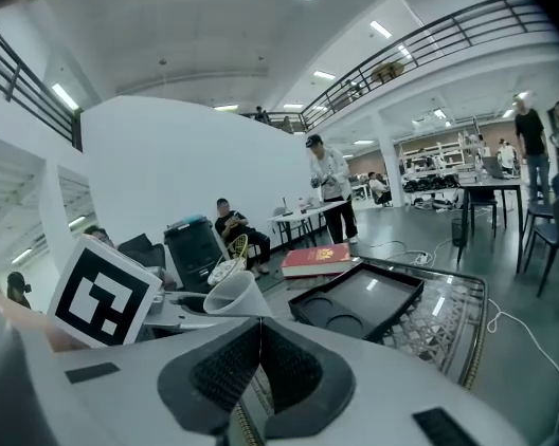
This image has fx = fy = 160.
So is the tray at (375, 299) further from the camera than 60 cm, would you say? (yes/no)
no

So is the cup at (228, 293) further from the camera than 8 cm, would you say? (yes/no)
yes

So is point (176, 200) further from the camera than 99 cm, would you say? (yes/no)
yes

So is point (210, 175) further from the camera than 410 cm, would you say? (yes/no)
no

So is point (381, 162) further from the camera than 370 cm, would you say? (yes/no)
yes

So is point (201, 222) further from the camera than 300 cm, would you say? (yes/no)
no

